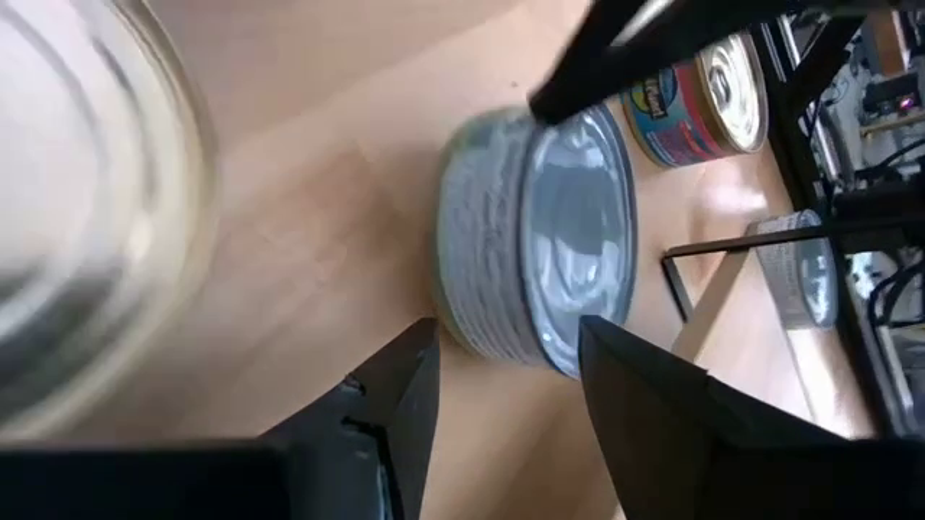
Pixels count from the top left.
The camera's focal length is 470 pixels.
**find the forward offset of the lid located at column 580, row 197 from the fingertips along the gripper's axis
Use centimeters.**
Approximately 4.7 centimeters.

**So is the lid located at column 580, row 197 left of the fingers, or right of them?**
right

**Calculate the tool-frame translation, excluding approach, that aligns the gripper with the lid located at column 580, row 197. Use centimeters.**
Right by 2.7 centimeters, then up by 2.3 centimeters.

